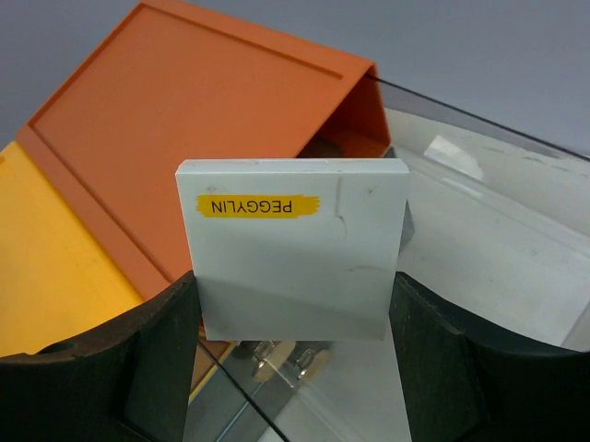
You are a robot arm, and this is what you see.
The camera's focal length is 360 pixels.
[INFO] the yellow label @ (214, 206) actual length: 0.040m.
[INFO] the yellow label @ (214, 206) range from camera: 0.118m.
